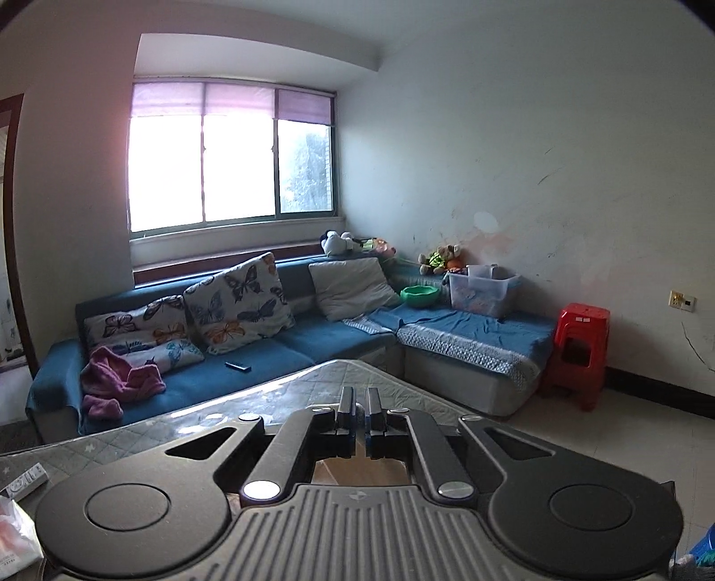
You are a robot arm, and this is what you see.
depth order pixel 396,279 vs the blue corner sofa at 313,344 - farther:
pixel 396,279
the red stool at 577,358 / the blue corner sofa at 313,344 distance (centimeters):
149
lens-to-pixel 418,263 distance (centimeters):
256
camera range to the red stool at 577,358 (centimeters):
157
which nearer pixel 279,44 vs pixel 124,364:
pixel 124,364
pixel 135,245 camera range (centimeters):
207
